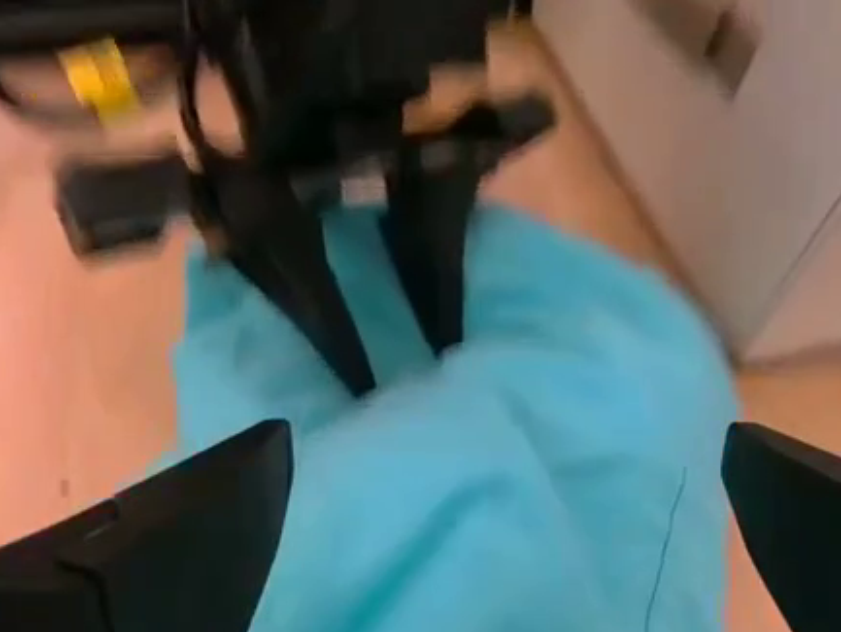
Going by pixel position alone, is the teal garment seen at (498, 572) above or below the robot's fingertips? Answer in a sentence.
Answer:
In the photo, the teal garment seen at (498, 572) is below the robot's fingertips.
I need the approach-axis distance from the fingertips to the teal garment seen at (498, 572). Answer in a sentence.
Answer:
The gripper's remaining advance to be level with the teal garment seen at (498, 572) is 4.7 cm.
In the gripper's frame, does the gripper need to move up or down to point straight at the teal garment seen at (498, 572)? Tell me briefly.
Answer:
You'd move down.
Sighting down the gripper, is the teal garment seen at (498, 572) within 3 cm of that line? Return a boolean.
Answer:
False
